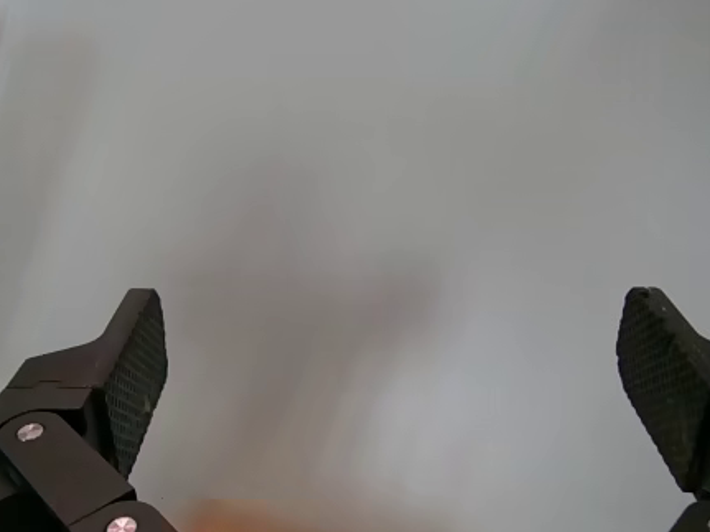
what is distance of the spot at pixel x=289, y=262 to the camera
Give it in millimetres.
416 millimetres.

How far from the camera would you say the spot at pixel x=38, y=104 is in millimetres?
397 millimetres.

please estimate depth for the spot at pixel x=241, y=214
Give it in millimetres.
412 millimetres.

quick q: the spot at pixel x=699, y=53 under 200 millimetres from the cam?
Nope.

